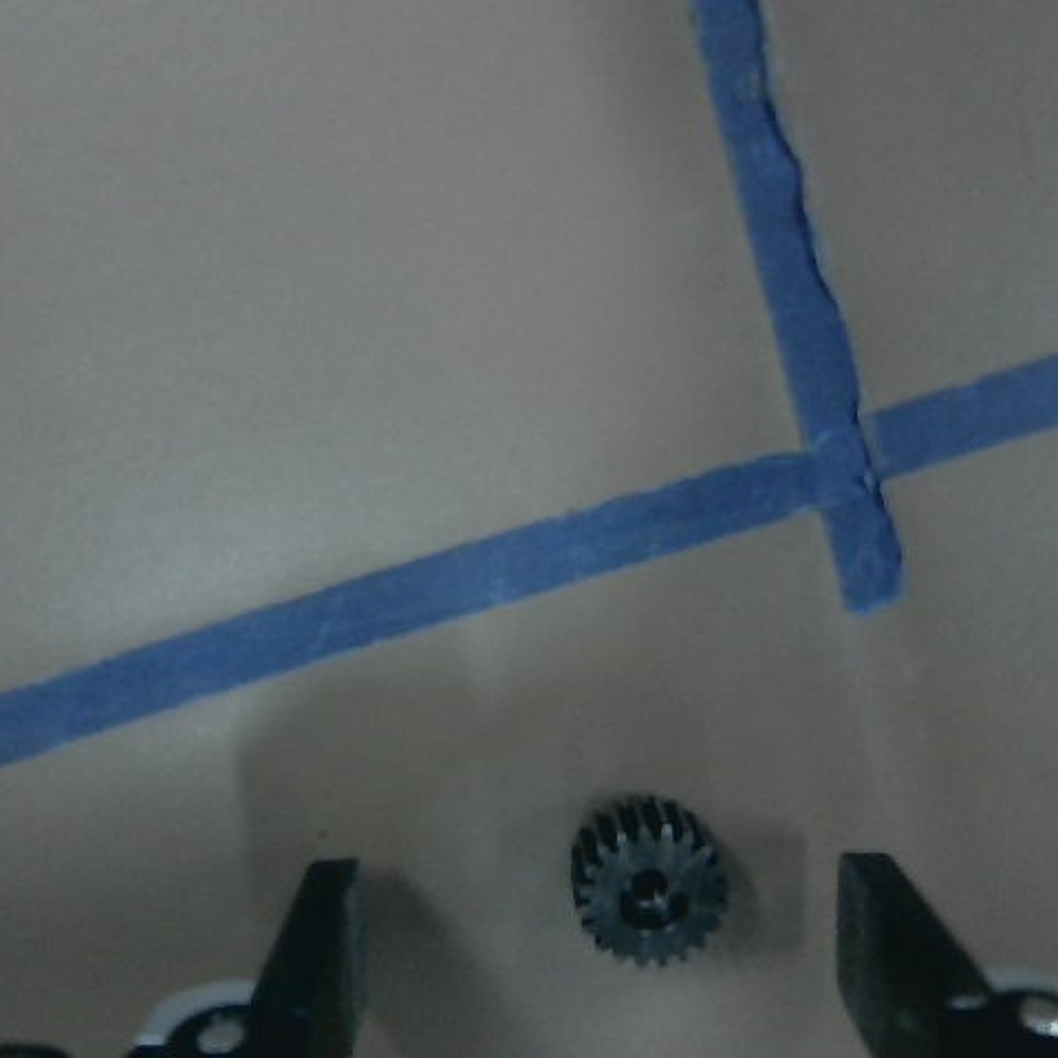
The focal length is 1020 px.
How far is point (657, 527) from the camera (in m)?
0.148
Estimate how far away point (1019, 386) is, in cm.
14.7
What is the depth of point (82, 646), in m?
0.148
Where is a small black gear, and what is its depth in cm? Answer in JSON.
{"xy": [646, 871], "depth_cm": 15.2}
